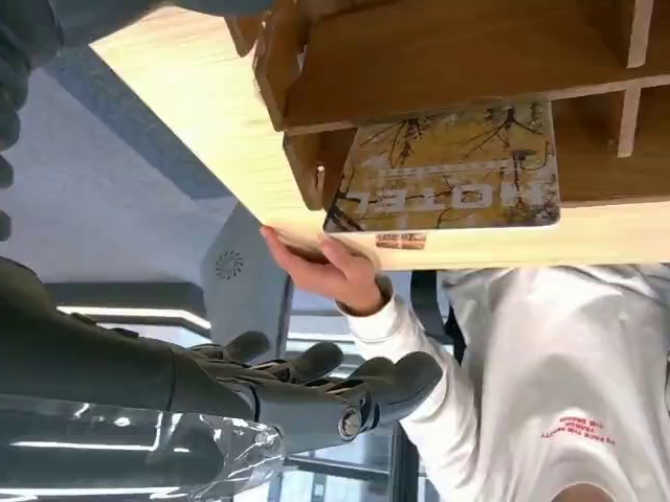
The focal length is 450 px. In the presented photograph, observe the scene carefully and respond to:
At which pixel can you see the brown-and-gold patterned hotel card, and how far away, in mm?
[447,168], 116 mm

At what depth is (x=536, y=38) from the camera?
0.427 ft

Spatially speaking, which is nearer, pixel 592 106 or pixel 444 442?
pixel 592 106

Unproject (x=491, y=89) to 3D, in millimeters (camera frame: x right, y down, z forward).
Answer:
(43, -45, 127)

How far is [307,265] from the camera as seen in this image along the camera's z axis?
0.53 metres

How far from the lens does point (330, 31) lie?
0.16 meters

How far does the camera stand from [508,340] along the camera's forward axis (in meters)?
0.83

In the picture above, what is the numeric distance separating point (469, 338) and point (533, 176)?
854 mm

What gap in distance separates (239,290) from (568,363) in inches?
34.31

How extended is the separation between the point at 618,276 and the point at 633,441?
0.881 feet

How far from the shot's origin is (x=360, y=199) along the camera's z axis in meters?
0.12

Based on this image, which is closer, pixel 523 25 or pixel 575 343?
pixel 523 25

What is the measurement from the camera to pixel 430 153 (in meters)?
0.12

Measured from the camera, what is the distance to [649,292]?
78.6 cm

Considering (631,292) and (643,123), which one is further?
(631,292)

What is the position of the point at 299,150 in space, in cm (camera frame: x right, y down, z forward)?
(-1.3, -3.6, 16.1)

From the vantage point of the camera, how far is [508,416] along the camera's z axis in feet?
2.65

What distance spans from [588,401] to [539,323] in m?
0.15
